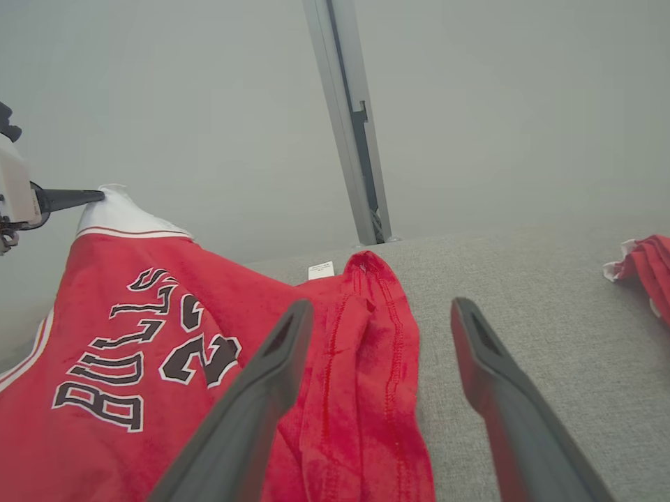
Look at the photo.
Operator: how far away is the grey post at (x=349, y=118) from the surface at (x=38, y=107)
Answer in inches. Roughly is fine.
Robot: 21 in
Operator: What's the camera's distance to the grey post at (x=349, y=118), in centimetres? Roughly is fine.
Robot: 62 cm
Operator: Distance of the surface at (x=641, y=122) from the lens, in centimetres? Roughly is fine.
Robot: 54 cm
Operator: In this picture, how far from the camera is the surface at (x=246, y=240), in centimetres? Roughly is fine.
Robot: 74 cm
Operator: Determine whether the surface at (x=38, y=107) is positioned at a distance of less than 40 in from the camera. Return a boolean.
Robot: true
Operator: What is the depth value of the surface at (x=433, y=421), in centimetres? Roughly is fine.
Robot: 17 cm
